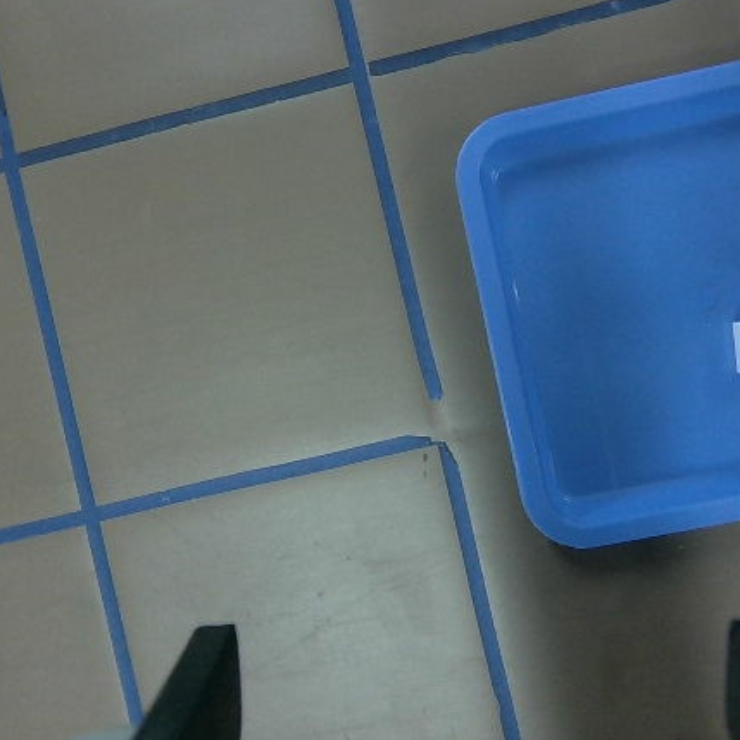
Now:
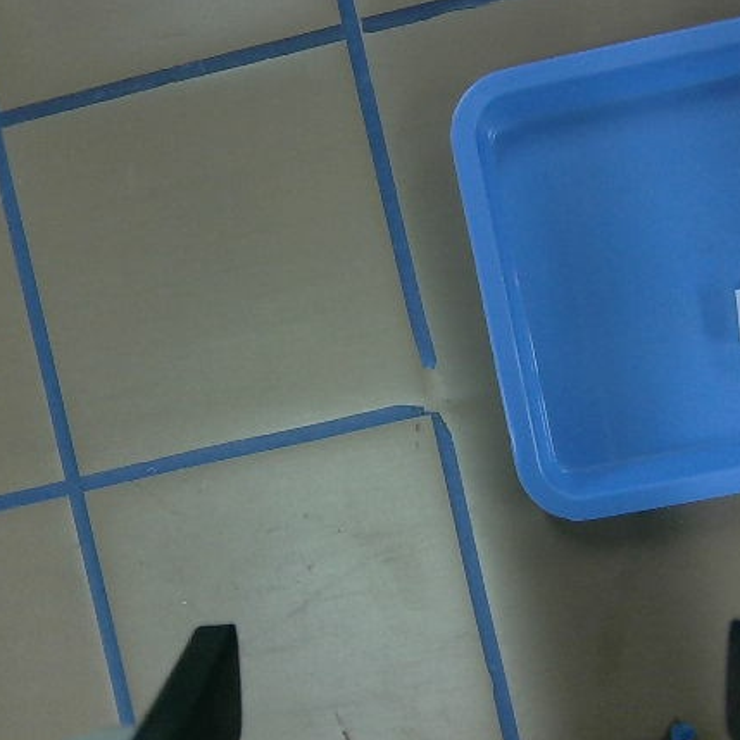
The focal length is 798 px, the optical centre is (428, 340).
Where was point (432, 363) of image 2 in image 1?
[438, 394]
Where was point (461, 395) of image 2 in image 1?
[467, 426]
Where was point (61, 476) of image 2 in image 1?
[77, 506]
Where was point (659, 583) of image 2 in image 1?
[661, 608]
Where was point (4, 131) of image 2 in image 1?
[22, 172]
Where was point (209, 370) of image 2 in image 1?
[222, 402]
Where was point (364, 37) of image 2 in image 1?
[371, 79]
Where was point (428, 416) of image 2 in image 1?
[435, 446]
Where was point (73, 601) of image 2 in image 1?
[89, 628]
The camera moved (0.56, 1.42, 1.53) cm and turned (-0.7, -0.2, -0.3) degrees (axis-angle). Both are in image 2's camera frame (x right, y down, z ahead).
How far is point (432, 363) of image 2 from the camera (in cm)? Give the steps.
Same point in image 1: (438, 394)
Lens distortion: small
Corrected for the turn = (438, 394) rotated by (0.7, 0.2, 0.3) degrees = (441, 384)
Disparity in y = 384 − 363 = 21 px
Pixels from centre = 384 − 340 = 44 px
Depth = (focal length × move down − pixels from centre × move ahead) ÷ disparity = (798 × 1.42 − 44 × 1.53) ÷ 21 = (1133.16 − 67.32) ÷ 21 = 1065.84 ÷ 21 = 50.8 cm
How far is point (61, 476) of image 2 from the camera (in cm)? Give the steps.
Same point in image 1: (77, 506)
Lens distortion: small
Corrected for the turn = (77, 506) rotated by (0.7, 0.2, 0.3) degrees = (80, 494)
Disparity in x = 80 − 61 = 19 px
Pixels from centre = 80 − 428 = -348 px
Depth = (focal length × move right − pixels from centre × move ahead) ÷ disparity = (798 × 0.56 − (-348) × 1.53) ÷ 19 = (446.88 − (-532.44)) ÷ 19 = 979.32 ÷ 19 = 51.5 cm
